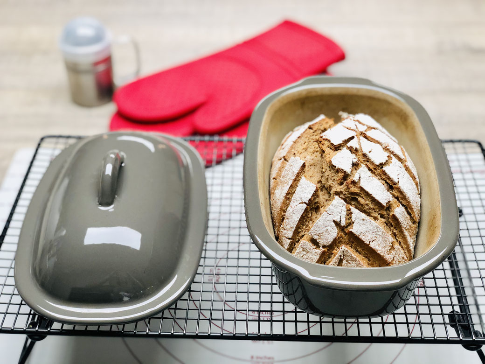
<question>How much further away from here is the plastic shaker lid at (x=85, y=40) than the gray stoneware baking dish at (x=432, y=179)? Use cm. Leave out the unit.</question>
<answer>31</answer>
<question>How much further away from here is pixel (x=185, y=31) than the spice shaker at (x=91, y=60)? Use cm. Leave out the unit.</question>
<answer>26</answer>
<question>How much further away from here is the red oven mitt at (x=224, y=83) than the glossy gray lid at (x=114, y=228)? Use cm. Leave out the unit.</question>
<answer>39</answer>
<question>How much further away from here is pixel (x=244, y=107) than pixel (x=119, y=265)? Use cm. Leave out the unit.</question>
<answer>35</answer>
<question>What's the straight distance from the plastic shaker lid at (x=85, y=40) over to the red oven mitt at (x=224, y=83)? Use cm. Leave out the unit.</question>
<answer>21</answer>
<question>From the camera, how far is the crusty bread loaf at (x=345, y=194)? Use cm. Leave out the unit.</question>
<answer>69</answer>
